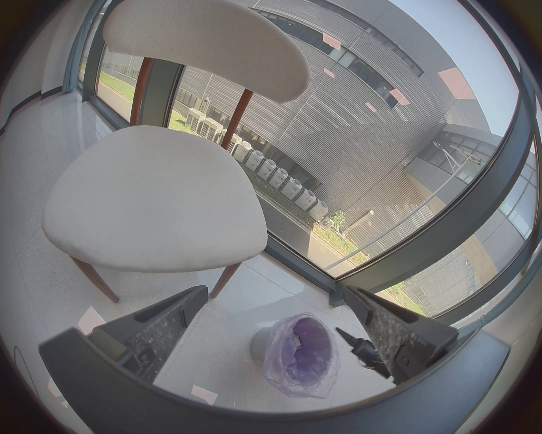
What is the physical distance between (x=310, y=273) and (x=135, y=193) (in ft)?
2.826

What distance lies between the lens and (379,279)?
2.007ft

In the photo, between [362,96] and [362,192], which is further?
[362,192]

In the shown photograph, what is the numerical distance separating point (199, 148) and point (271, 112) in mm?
363

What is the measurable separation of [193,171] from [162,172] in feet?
0.203

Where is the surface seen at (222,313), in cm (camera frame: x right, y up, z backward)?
(-19.0, -37.5, -49.6)

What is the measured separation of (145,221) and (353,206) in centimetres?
71.6

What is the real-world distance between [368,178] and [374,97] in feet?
1.035

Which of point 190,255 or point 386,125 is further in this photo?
point 386,125

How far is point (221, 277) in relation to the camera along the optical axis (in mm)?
385

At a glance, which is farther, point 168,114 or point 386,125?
point 168,114

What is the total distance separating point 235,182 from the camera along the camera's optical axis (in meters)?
0.312

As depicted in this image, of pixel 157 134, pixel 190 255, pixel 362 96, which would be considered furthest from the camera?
pixel 362 96

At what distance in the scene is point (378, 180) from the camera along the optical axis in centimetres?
52.0

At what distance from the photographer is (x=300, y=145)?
0.557 m

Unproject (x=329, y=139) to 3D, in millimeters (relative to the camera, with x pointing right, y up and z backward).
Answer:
(226, 300, -508)

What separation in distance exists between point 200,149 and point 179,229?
0.236 meters

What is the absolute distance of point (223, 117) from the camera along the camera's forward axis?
1.881 ft

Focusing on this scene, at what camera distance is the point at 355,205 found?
61.3cm

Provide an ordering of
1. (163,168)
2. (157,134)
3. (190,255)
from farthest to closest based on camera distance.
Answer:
1. (157,134)
2. (163,168)
3. (190,255)

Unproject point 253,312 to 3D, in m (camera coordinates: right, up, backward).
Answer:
(-0.074, -0.410, -0.560)

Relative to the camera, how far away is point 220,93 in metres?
0.510

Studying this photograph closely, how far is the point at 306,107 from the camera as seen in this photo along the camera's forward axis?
0.465 m
